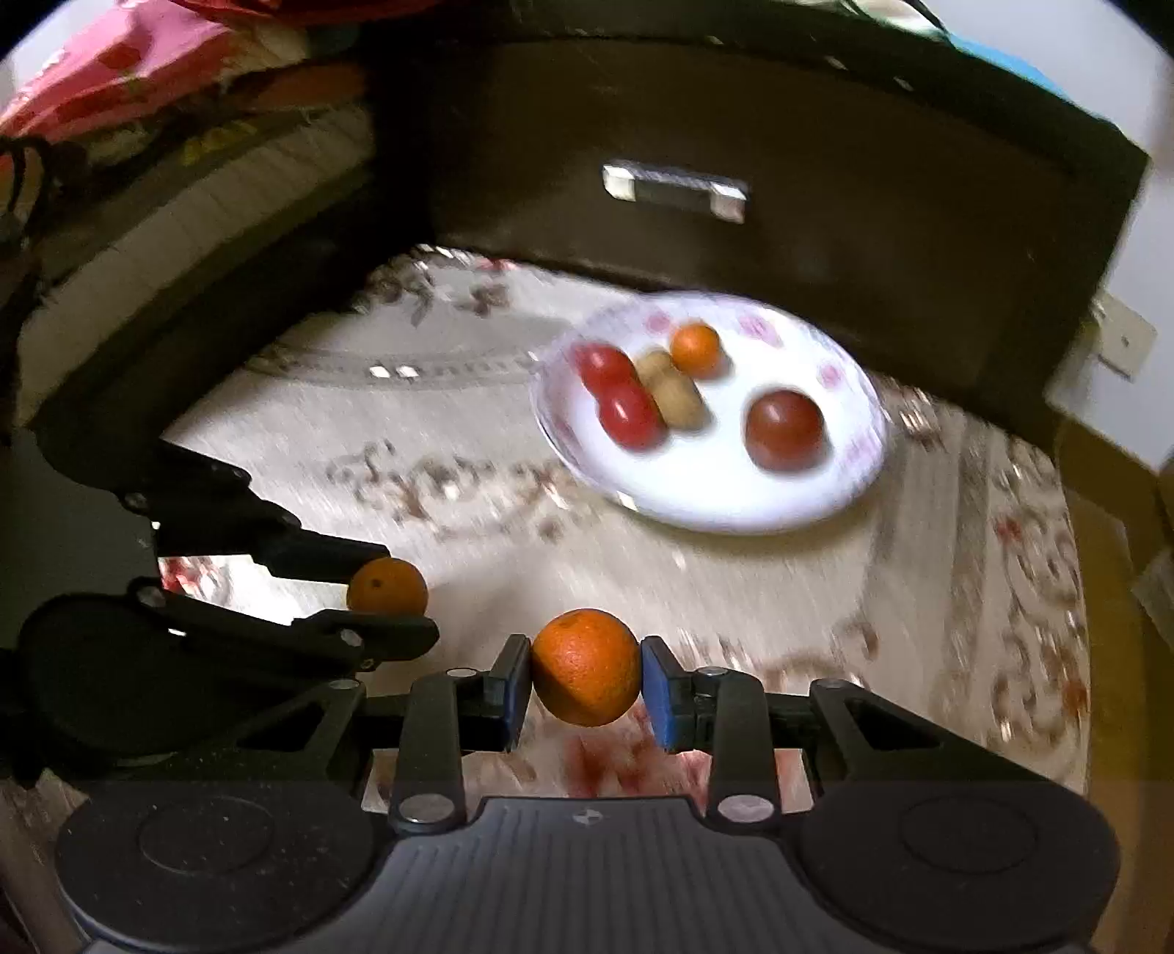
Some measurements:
With pixel rows counted downward from the top edge, which has the smaller row number, the orange fruit located at x=585, y=660 or the dark tomato located at x=629, y=415? the dark tomato
If a lamp at the camera lit two equally pale objects, which would get less light, the orange fruit located at x=585, y=660 or the dark tomato located at x=629, y=415? the dark tomato
If this scene were split into depth-ordered layers for compositing, would the layer for the orange fruit located at x=585, y=660 sit below the layer for the dark tomato located at x=629, y=415? no
